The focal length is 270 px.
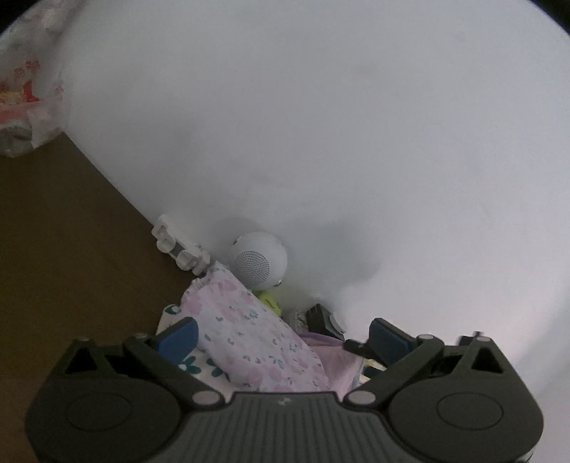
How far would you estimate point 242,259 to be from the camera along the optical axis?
342 millimetres

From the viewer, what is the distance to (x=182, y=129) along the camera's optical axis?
1.114 feet

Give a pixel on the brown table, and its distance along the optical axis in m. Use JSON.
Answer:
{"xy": [71, 249], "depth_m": 0.230}

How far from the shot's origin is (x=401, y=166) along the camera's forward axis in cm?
36.4

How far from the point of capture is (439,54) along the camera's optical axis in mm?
279

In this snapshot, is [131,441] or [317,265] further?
[317,265]

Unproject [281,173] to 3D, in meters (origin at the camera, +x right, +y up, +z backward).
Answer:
(-0.008, 0.123, -0.371)

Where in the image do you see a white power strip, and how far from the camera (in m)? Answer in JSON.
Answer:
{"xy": [177, 245], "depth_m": 0.375}

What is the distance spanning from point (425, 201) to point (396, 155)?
91mm

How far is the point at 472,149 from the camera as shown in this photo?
0.343 meters

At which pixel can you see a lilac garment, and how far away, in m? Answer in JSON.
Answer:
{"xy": [331, 355], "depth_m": 0.363}

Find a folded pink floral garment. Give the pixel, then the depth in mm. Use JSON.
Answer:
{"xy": [249, 332], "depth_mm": 245}

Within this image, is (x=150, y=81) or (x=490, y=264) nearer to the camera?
(x=150, y=81)

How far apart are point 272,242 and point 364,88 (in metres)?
0.264

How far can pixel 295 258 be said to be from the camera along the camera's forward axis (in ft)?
1.397

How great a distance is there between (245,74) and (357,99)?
16.4cm

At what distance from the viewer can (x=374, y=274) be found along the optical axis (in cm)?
43.8

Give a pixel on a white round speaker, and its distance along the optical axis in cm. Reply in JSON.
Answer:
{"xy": [258, 261], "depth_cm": 34.5}

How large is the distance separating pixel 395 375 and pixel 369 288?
397 mm

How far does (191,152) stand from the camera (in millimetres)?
355

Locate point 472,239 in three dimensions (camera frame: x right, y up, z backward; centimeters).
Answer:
(34.6, 3.6, -41.0)

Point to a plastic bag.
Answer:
[24, 88]

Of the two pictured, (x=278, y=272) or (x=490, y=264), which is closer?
(x=278, y=272)
